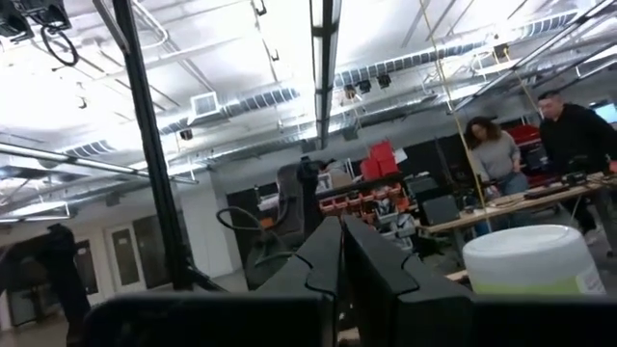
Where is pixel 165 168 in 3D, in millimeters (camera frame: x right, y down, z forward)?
(-357, -19, 771)

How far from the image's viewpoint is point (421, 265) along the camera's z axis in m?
0.070

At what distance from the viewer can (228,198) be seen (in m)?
4.545

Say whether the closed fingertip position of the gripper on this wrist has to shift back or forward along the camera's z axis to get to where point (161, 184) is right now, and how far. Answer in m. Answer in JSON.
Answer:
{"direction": "forward", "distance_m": 0.647}

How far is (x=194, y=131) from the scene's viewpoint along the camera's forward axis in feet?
14.995

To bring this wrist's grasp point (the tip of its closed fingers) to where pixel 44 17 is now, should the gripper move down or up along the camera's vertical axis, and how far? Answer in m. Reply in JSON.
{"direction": "up", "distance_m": 1.028}

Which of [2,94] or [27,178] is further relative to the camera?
[27,178]

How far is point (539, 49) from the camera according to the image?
4415mm

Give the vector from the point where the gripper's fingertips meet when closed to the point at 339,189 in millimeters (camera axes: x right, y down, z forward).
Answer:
(220, 85, 2260)

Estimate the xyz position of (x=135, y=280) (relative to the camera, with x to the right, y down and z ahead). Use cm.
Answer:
(-255.1, 154.3, 454.3)

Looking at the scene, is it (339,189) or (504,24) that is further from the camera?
(504,24)

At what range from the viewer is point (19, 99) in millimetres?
3023

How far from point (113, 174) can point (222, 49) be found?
2.736 metres

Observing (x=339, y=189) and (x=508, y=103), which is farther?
(x=508, y=103)

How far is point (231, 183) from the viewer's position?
4.740m

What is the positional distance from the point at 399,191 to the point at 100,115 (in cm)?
342.9

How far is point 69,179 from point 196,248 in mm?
2052

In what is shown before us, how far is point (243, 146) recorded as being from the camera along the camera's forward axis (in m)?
4.654

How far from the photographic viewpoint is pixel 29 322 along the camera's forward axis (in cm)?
333.6

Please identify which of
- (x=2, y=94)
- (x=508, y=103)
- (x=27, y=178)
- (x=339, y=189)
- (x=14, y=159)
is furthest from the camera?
(x=508, y=103)

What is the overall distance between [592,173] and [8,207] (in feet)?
21.885

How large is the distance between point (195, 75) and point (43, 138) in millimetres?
1990

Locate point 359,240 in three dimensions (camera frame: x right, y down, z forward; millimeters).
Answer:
(13, 17, 84)

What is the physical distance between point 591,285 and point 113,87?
12.723 ft

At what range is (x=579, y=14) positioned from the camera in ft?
12.746

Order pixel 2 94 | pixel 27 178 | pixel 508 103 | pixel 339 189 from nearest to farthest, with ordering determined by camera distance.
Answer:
pixel 339 189 → pixel 2 94 → pixel 27 178 → pixel 508 103

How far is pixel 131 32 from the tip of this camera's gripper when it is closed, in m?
0.891
